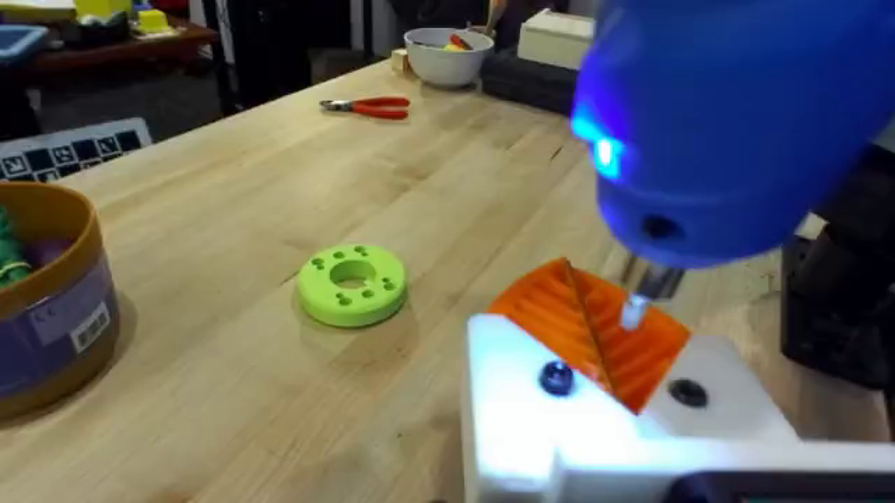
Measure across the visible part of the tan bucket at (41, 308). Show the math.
Actual span ~ 14.3 cm
Edges: (60, 186), (60, 398)
Span in pixels = 398 - 186 = 212 px
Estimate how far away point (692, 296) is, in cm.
45.9
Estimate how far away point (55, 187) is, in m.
0.352
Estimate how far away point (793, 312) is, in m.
0.433
